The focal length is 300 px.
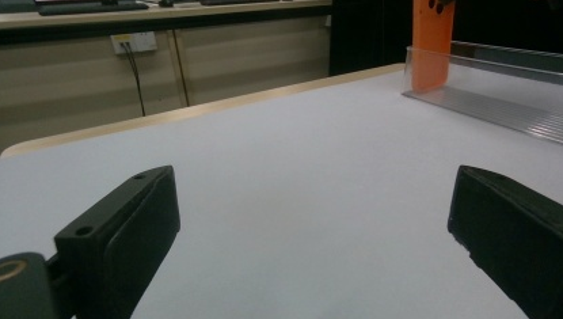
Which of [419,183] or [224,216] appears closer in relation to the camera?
[224,216]

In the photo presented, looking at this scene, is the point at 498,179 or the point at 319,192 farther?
the point at 319,192

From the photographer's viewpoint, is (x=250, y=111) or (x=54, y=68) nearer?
(x=250, y=111)

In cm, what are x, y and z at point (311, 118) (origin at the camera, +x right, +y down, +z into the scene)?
(4.1, -5.6, 40.4)

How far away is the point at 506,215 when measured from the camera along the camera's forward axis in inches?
2.84

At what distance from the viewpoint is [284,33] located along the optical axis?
1666 millimetres

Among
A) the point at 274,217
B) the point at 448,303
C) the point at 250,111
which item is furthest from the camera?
the point at 250,111

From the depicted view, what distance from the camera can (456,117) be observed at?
0.392m

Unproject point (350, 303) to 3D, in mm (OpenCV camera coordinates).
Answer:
(41, 84, 172)

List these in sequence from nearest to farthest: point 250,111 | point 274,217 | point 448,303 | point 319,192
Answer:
point 448,303
point 274,217
point 319,192
point 250,111

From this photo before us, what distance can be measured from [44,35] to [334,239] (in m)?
1.349

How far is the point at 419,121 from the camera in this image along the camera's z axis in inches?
15.15

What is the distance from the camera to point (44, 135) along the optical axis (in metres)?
1.245

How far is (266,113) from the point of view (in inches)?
16.66

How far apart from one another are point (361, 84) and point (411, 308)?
0.425 m

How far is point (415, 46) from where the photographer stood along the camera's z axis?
1.478 ft

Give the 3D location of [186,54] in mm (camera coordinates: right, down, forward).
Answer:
(-465, -512, 1441)

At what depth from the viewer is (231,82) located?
5.331ft

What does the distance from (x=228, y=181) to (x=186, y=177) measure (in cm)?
4.4

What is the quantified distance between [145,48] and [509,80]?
53.08 inches

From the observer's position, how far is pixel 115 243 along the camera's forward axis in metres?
0.062

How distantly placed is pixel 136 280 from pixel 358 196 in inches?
8.42
